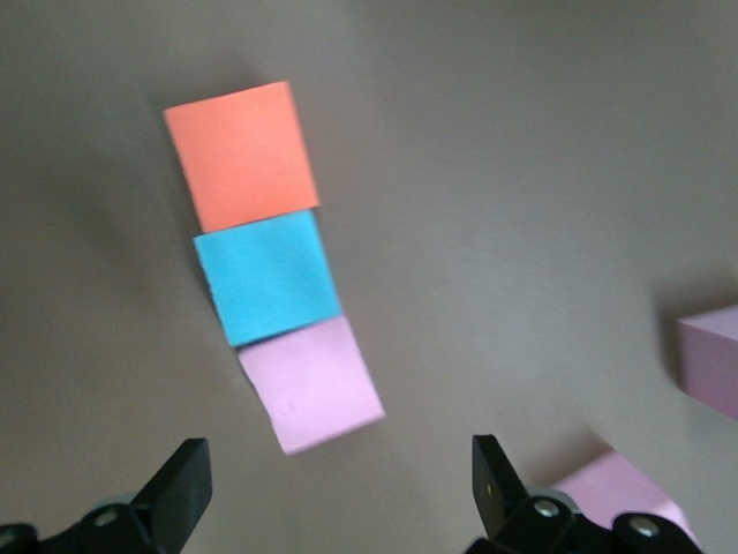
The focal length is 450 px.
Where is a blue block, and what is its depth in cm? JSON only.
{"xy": [268, 271], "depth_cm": 22.7}
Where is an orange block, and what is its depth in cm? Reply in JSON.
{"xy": [239, 144], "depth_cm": 21.6}
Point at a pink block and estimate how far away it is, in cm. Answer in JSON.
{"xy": [708, 335], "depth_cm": 29.7}
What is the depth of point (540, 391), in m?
0.317
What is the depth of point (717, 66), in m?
0.286
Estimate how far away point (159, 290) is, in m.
0.280
